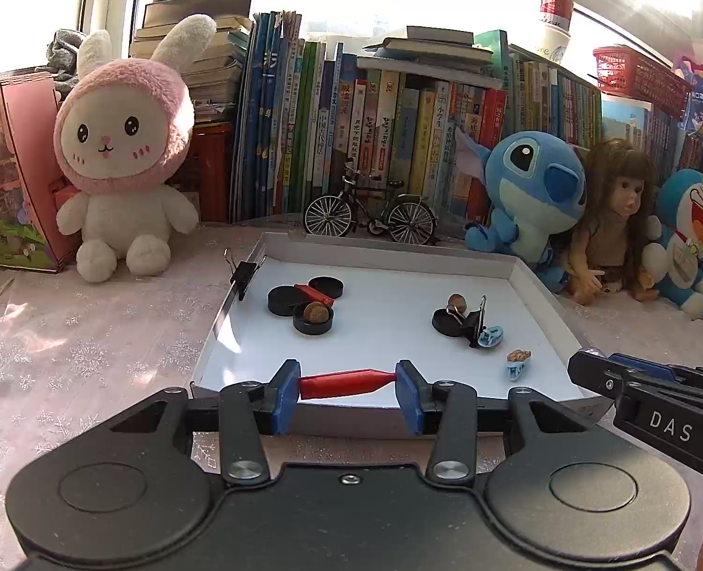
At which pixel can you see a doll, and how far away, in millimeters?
(620, 218), 378 millimeters

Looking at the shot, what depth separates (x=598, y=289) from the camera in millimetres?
349

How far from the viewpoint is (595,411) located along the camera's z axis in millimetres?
205

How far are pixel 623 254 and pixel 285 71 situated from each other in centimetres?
53.3

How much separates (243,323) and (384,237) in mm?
250

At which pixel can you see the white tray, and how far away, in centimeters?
(540, 307), 33.0 centimeters

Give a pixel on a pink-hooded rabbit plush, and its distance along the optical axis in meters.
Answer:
(122, 157), 0.271 meters

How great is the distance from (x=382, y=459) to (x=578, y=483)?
16.1 centimetres

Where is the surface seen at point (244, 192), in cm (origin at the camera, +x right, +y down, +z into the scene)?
(-14.4, -12.5, 44.6)

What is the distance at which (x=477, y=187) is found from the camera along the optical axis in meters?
0.474

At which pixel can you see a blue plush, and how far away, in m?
(531, 194), 0.355 m

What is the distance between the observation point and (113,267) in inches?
12.41

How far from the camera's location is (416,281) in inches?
14.70

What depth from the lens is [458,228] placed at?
0.482 meters

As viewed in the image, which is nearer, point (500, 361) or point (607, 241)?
point (500, 361)

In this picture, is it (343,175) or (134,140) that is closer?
(134,140)

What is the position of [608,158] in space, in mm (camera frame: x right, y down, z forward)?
(336, -165, 346)

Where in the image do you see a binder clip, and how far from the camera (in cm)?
(478, 321), 28.9 cm

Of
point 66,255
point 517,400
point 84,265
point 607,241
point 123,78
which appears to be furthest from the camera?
point 607,241

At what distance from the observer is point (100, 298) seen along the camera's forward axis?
0.279 metres

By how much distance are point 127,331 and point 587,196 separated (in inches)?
21.19

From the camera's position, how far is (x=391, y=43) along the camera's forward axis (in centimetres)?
36.2

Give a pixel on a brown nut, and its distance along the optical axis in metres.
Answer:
[316,312], 0.277 metres
